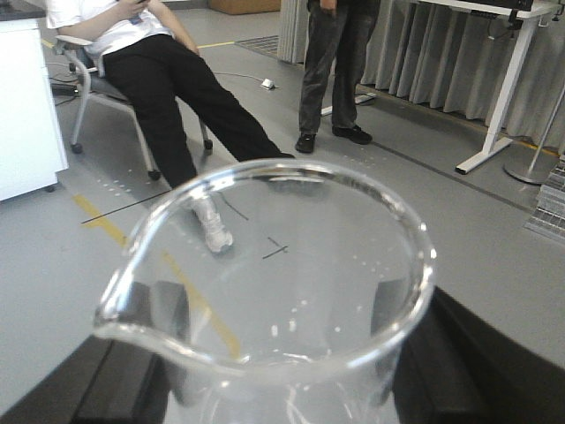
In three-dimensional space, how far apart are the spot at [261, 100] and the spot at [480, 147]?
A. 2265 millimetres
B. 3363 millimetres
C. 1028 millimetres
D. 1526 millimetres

D.

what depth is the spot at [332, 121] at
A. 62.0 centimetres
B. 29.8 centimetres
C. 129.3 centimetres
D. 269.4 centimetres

D.

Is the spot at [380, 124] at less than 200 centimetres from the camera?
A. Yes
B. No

B.

